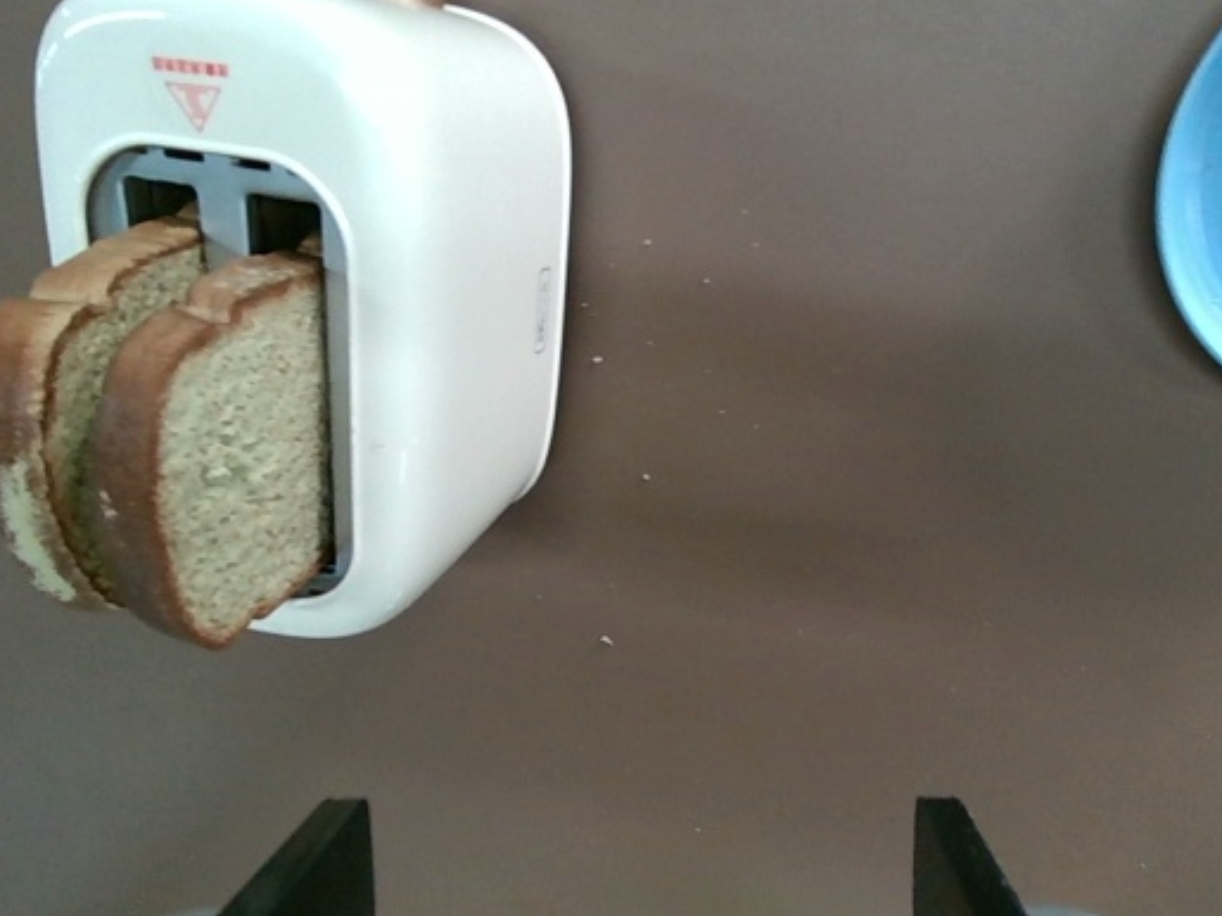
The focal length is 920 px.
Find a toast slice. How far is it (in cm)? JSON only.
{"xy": [46, 345], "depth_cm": 23.6}
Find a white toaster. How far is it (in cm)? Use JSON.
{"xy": [373, 115], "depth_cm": 26.5}
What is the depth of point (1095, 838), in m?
0.506
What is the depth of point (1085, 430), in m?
0.426
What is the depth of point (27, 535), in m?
0.247
